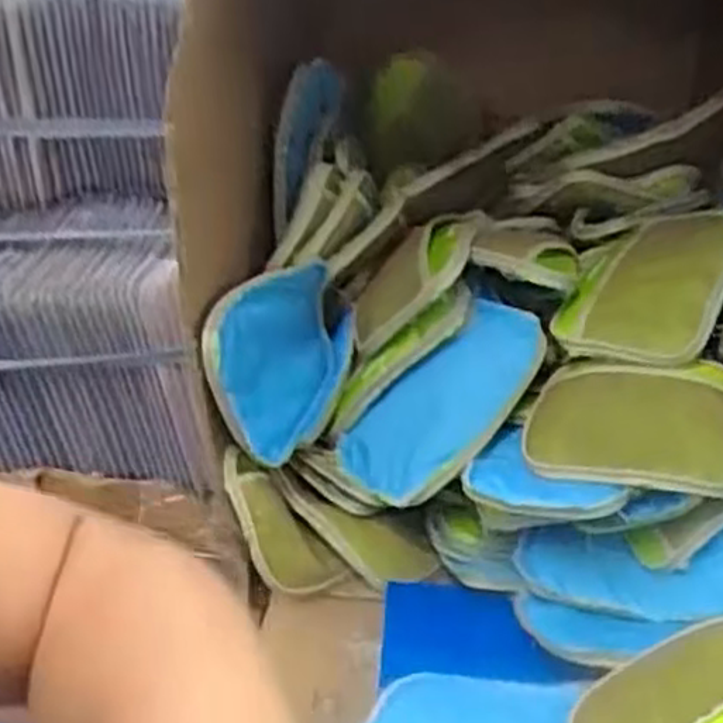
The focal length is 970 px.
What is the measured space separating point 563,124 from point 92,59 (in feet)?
1.69

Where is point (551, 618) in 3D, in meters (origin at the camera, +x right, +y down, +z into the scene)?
(0.145, 0.196, 0.713)

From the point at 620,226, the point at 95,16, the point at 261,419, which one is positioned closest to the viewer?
the point at 261,419

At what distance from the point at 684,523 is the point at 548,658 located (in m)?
0.15

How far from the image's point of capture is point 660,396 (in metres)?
0.77

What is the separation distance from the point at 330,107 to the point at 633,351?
0.40m

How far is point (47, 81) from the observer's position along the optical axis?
45.05 inches

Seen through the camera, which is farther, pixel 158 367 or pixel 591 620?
pixel 158 367

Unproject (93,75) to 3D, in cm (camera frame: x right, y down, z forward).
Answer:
(-26.7, -29.0, 114.3)

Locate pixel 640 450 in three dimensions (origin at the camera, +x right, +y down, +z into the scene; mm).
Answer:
(223, 70, 749)

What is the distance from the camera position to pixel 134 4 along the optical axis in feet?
3.81

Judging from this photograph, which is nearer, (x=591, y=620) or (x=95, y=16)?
(x=591, y=620)

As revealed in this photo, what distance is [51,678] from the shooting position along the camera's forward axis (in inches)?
13.02

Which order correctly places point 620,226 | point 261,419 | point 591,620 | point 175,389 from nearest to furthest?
point 591,620
point 261,419
point 620,226
point 175,389

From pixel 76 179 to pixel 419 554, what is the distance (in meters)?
0.62

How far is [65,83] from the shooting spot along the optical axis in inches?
45.16

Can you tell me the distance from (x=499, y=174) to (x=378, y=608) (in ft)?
1.44

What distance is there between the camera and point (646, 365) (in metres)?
0.77

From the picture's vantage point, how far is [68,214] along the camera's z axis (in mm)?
1178

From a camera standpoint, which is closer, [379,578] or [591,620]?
[591,620]

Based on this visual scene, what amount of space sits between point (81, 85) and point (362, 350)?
18.75 inches

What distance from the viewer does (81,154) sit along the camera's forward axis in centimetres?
116.8

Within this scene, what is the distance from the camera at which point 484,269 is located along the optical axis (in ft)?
2.72
